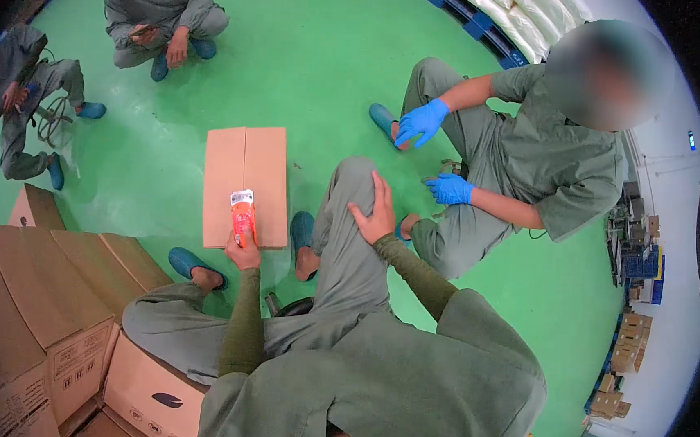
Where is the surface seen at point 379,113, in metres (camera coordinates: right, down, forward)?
(0.148, -0.510, 1.143)

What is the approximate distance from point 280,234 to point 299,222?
0.29 meters

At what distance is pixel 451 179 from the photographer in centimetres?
77.3

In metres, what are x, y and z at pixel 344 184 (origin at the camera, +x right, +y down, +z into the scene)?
(-0.012, -0.081, 0.602)

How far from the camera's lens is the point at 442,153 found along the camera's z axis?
3.981 feet

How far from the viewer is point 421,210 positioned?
1108mm

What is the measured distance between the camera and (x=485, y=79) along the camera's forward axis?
64.2cm

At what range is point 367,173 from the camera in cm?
59.3

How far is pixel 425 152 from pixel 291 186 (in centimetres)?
65.6

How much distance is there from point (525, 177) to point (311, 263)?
0.76m

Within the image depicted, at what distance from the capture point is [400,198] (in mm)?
1102

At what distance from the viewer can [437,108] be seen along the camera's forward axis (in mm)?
664

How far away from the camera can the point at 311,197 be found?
1.00m

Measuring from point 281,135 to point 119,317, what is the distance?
2.243ft

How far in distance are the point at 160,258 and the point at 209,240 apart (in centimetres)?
37.9

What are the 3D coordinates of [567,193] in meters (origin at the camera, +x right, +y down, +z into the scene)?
(0.605, -0.084, 0.498)

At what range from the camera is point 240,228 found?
55.6 cm

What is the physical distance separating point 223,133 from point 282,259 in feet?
1.75

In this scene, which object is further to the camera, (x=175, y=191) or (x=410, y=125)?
(x=175, y=191)
